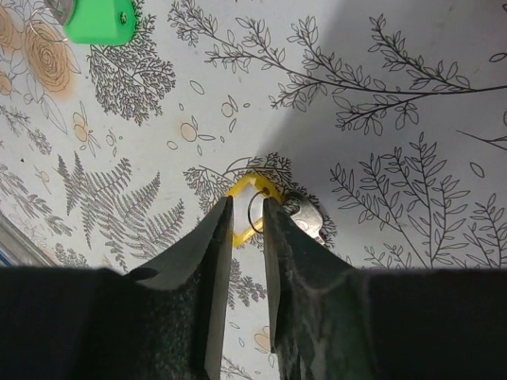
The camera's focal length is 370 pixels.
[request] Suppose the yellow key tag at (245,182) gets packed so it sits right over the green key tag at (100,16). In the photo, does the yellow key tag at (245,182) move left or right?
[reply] left
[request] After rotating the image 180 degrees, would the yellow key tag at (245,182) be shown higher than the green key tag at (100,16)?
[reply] yes
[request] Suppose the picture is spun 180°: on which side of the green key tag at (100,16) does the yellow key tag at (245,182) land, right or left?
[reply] left
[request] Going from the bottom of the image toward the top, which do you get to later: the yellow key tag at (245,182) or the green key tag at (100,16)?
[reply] the green key tag
